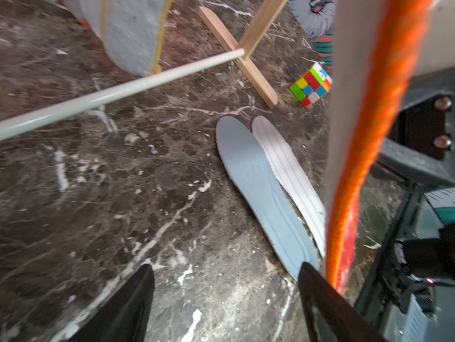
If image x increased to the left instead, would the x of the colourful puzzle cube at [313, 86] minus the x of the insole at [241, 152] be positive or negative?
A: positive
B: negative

B

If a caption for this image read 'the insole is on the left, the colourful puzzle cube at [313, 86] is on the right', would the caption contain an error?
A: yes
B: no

B

